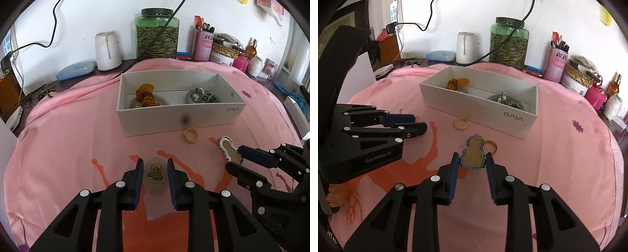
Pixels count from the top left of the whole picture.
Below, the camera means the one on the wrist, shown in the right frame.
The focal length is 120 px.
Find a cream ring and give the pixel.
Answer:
[461, 124]

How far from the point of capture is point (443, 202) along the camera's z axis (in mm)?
61

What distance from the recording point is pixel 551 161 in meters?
0.134

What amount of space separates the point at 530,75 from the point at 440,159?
0.312m

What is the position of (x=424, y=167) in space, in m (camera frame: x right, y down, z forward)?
(-0.058, 0.050, 0.132)

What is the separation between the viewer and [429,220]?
4.1cm

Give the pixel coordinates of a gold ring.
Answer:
[492, 147]

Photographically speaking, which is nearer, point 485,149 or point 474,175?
point 474,175

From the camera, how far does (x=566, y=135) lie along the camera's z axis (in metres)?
0.161

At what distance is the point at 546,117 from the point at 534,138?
0.066m

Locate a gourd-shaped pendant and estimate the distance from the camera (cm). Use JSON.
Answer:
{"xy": [474, 153], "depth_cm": 13.3}

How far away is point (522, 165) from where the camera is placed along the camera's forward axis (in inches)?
5.27

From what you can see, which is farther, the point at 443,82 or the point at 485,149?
the point at 443,82

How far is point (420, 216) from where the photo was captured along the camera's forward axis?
0.042 meters

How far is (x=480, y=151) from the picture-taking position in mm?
134

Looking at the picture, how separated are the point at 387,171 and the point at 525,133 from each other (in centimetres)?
19.6

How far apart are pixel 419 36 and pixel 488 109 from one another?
0.546m

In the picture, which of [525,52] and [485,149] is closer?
[485,149]

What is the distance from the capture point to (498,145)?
0.155 m

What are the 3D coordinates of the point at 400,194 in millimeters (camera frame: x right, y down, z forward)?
(-44, 41, 55)
